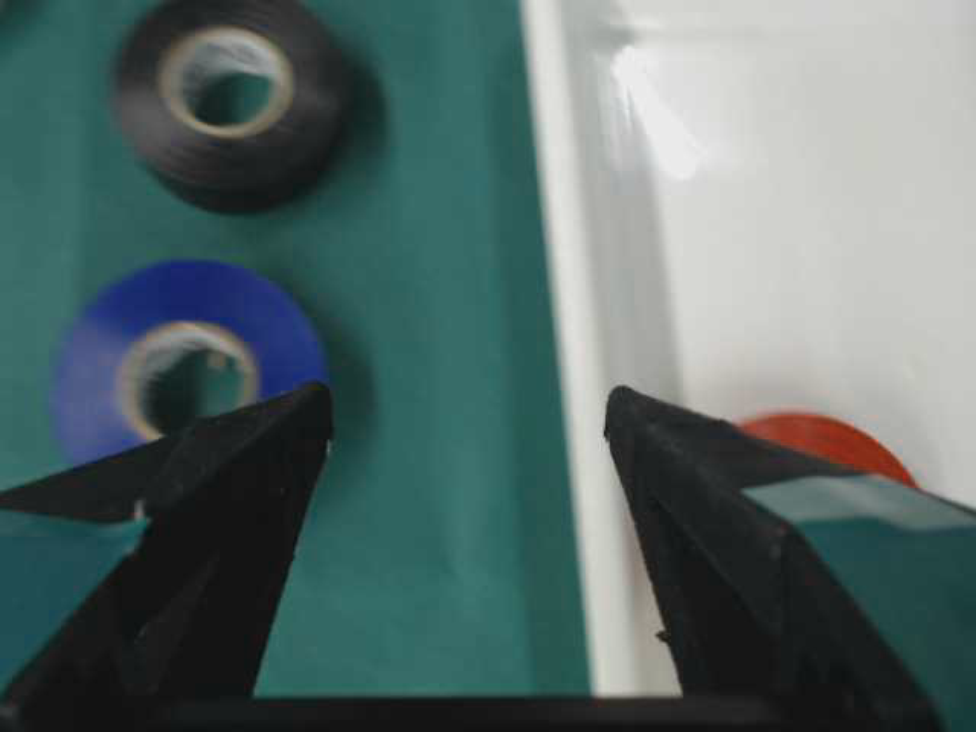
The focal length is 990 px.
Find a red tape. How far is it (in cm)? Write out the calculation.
Pixel: (822, 443)
Edge pixels: (758, 415), (904, 463)
Span in pixels = sqrt((904 - 758)^2 + (463 - 415)^2) = 154 px
True span: about 4.2 cm
Distance = focal length * true span / span in pixels = 990 * 4.2 / 154 = 27.0 cm
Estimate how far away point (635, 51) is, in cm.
32.9
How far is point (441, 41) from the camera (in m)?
0.327
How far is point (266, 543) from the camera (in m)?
0.131
